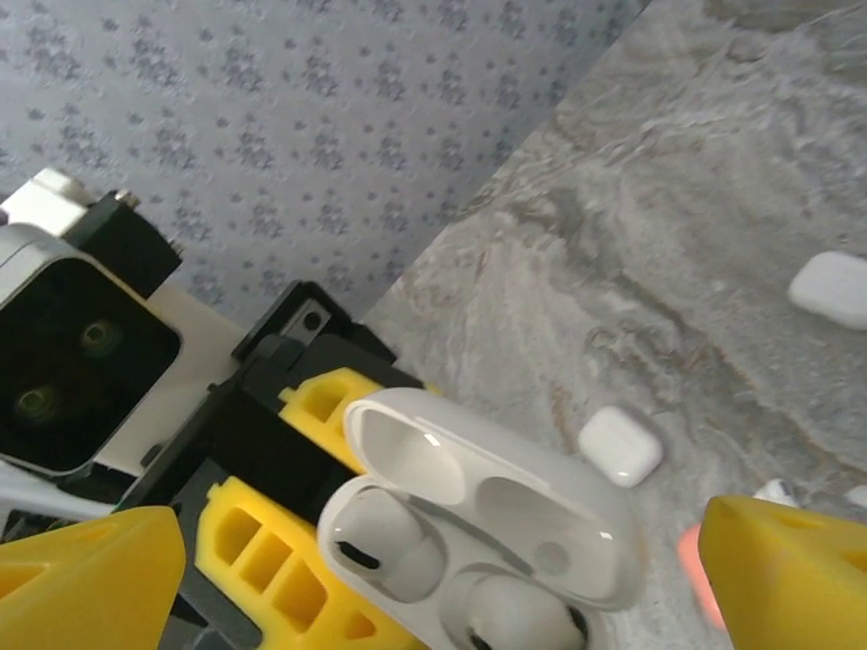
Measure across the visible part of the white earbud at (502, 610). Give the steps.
Real size ≈ 2.3 cm
Opposite edges: (443, 610), (576, 610)
Apparent size = 576 − 443 = 133 px
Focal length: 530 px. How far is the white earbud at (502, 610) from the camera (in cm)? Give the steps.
Depth = focal length × real size / apparent size = 530 × 2.3 / 133 = 9.2 cm
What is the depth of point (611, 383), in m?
0.43
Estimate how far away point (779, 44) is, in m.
0.50
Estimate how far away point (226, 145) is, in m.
0.60
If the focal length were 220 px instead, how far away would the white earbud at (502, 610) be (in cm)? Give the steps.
Depth = focal length × real size / apparent size = 220 × 2.3 / 133 = 3.8 cm
